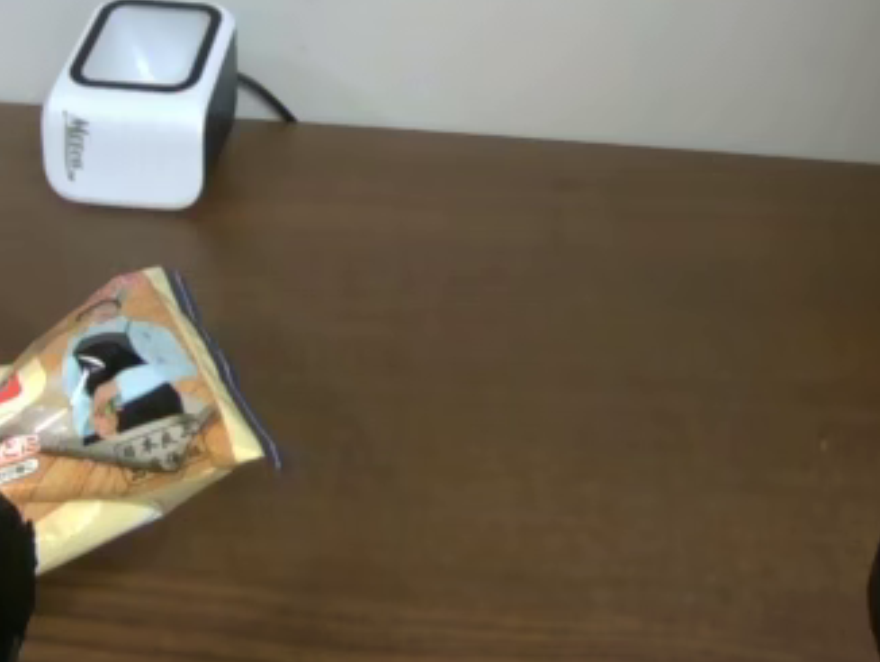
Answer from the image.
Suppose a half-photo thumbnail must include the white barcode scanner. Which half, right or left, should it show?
left
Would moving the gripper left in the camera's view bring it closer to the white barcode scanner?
yes
